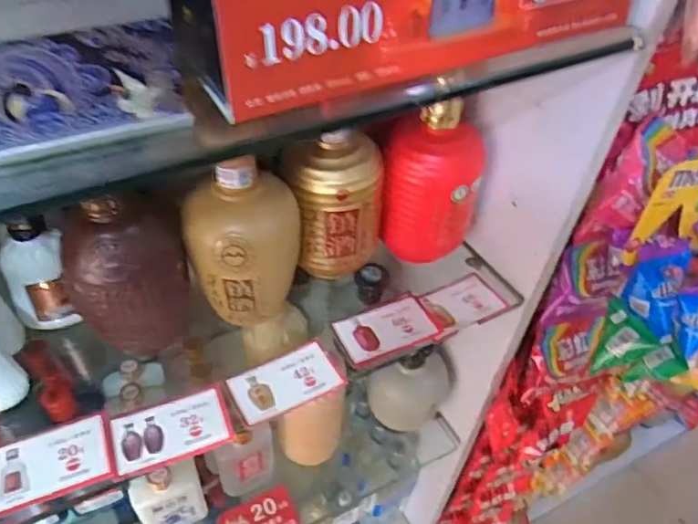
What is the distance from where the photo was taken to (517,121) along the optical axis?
0.475 m

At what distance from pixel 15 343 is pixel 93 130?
11.69 inches

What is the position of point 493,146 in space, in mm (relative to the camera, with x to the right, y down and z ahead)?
(127, -102, 508)

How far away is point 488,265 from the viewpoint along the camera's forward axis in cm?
57.7

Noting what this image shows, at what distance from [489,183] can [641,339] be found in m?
0.211

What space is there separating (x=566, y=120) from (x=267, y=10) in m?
0.277

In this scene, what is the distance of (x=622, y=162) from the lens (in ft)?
1.640

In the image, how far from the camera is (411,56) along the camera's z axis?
286mm

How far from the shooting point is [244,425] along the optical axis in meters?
0.427

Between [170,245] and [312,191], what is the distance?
12.3 cm

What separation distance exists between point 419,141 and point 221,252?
7.64 inches

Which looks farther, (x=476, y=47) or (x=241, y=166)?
(x=241, y=166)

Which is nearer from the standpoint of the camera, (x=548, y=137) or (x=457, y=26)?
(x=457, y=26)

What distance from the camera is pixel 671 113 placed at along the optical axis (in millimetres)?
511

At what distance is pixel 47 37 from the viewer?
0.690ft

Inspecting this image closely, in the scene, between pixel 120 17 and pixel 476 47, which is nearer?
pixel 120 17

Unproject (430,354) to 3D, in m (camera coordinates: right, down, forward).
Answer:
(0.095, 0.109, 0.670)

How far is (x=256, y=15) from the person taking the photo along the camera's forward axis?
0.236 metres

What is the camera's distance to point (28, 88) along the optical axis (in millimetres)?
218

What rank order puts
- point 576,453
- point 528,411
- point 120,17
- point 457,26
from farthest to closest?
point 576,453 > point 528,411 > point 457,26 > point 120,17

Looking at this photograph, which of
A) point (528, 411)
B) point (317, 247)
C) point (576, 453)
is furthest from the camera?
point (576, 453)

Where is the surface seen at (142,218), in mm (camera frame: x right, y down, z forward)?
(-148, -31, 395)

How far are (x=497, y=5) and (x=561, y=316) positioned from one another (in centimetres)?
39.7
